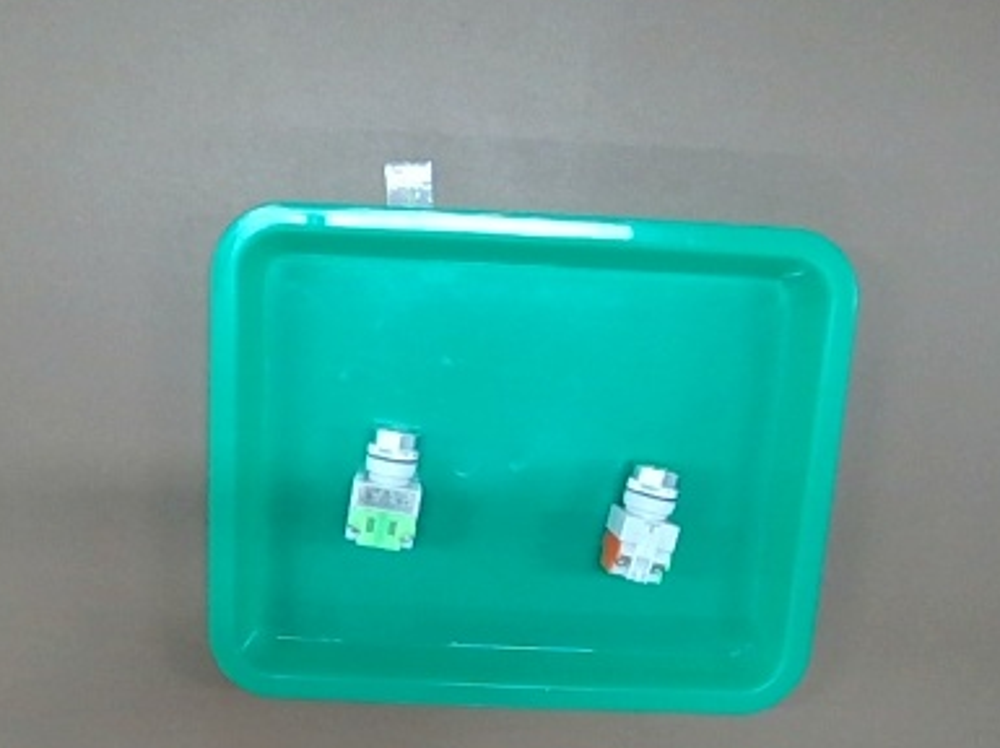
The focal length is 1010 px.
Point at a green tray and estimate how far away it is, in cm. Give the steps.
Position in the image: (531, 632)
Opposite edges: (209, 426), (839, 456)
Size in the image = sqrt((839 - 209)^2 + (456 - 426)^2) = 631 px
True size: about 33.4 cm
Distance from the camera = focal length * true size / size in the image = 1010 * 33.4 / 631 = 53.5 cm
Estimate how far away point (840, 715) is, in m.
0.596
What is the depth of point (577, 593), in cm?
57.8
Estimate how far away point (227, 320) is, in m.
0.514
